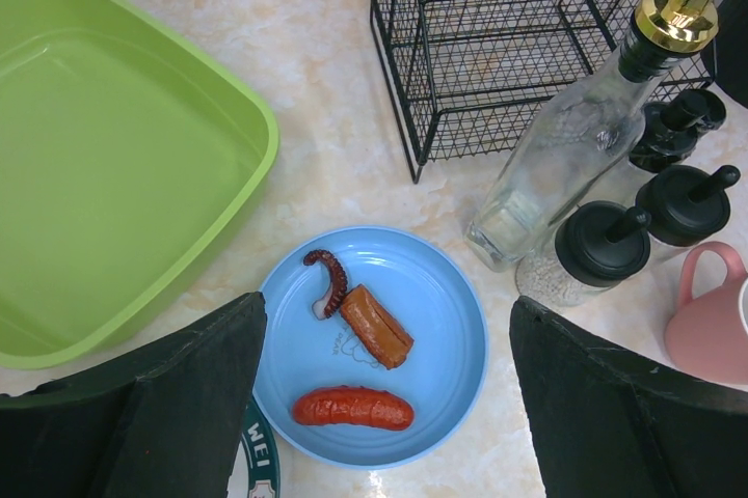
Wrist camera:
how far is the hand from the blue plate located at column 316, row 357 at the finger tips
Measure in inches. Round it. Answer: 10in.
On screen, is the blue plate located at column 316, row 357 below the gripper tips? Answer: Yes.
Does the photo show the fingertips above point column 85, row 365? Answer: Yes.
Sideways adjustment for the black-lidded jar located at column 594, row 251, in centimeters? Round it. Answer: Right: 15cm.
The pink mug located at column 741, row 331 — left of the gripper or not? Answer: No.
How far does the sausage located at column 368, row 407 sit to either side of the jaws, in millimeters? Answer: Left: 12mm.
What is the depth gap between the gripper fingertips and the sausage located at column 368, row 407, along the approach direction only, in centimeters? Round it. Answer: 5cm.
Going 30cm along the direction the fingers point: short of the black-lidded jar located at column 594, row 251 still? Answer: No.
